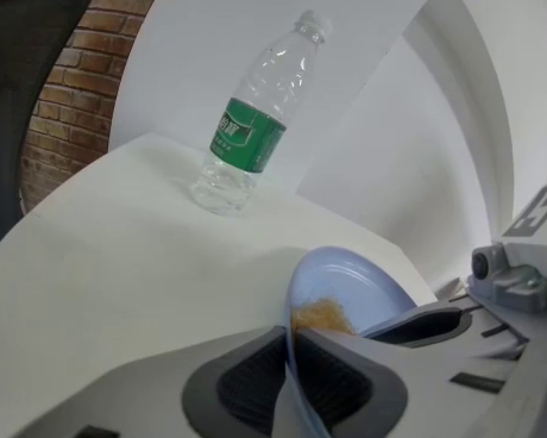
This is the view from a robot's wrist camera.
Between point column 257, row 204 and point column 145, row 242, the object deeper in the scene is point column 257, row 204.
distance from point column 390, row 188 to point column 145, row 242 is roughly 0.787 m
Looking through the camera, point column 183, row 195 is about 0.205 m away.
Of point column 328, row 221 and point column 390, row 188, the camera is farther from point column 390, row 188.
